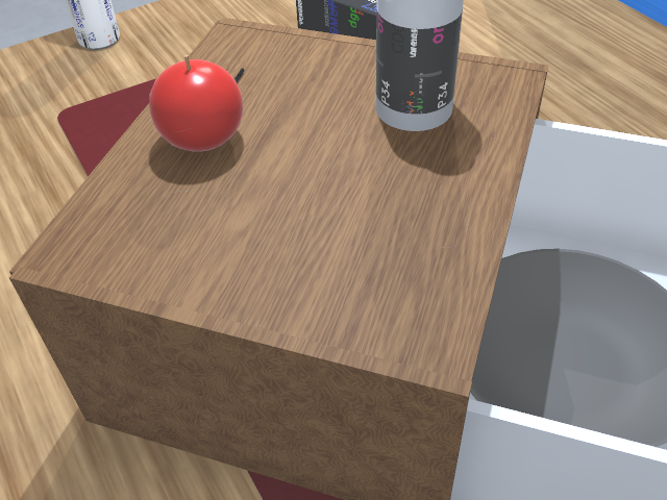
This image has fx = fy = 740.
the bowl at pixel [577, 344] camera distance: 23.0 in.
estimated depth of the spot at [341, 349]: 15.9 in.
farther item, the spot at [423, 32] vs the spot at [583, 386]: The spot at [583, 386].
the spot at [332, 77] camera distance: 22.9 in.
